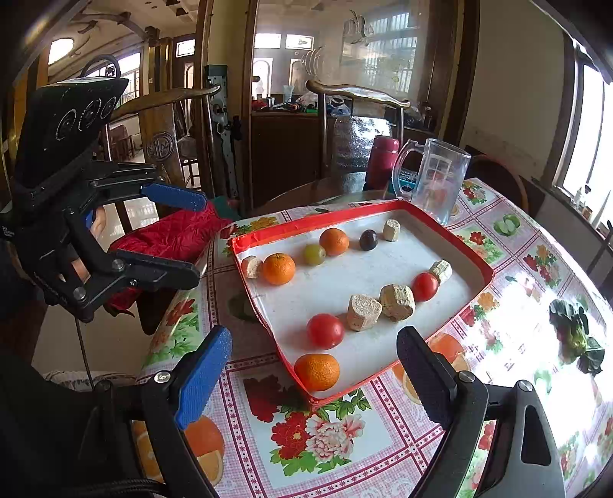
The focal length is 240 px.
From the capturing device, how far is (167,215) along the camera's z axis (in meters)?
0.695

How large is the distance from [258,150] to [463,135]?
1.527 meters

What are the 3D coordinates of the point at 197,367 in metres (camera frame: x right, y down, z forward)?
(-0.045, 0.040, 0.077)

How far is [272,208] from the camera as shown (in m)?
0.441

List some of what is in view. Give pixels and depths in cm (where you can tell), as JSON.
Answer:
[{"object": "dark plum", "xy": [368, 239], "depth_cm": 30.2}, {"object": "red-rimmed white tray", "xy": [483, 264], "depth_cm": 27.4}, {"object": "clear plastic jug", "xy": [441, 184]}, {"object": "green grape", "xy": [314, 254], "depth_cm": 26.8}]

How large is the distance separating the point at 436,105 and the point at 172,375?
6.033 ft

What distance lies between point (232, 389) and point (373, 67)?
185.5 cm

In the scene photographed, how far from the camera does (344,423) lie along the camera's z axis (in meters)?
0.153

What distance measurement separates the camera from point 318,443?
14.0cm

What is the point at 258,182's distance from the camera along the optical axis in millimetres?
1253

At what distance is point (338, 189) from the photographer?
0.533 metres

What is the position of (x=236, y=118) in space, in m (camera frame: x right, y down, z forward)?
(-0.387, -0.745, 0.997)

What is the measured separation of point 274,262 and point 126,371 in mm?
907

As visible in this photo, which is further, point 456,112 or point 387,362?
point 456,112

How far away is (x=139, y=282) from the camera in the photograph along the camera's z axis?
0.101 metres

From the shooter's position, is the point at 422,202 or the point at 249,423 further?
the point at 422,202

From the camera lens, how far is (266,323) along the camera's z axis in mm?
183

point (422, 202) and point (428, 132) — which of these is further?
point (428, 132)
